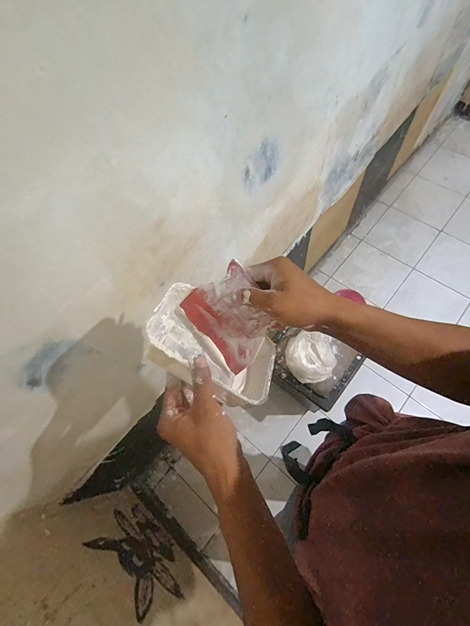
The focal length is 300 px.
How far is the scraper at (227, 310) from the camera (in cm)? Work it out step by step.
Opposite edges: (193, 288), (253, 361)
True size: about 12.1 cm
Size in pixels = sqrt((253 - 193)^2 + (361 - 288)^2) = 94 px
Distance from the camera = focal length * true size / size in pixels = 300 * 12.1 / 94 = 38.6 cm
